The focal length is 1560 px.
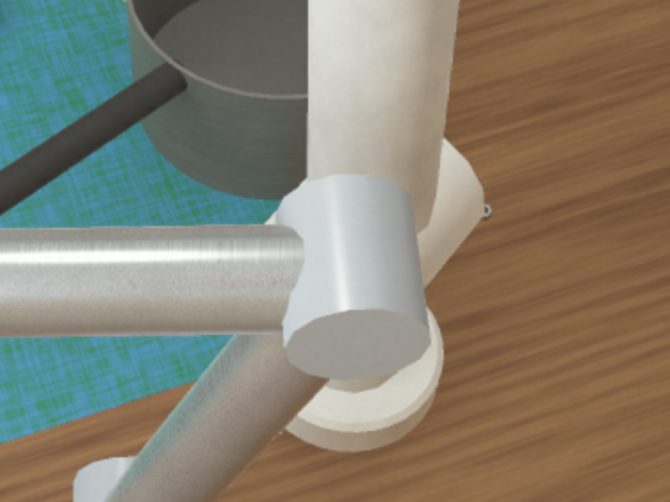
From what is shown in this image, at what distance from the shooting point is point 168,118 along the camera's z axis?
1023mm

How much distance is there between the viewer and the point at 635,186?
1.087 m

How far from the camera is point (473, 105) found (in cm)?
111.5

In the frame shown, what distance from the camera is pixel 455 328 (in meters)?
1.015

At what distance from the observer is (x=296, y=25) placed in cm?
113.7

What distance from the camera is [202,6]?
1.141 metres

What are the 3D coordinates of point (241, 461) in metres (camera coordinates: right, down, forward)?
(-0.042, 0.095, 0.705)

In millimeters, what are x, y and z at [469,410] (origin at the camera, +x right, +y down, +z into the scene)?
(83, 99, 984)

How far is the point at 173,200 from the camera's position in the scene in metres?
1.051

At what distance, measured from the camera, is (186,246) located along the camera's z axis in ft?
1.972

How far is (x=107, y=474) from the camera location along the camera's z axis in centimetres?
80.6

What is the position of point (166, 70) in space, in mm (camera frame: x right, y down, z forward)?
(-104, -112, 964)
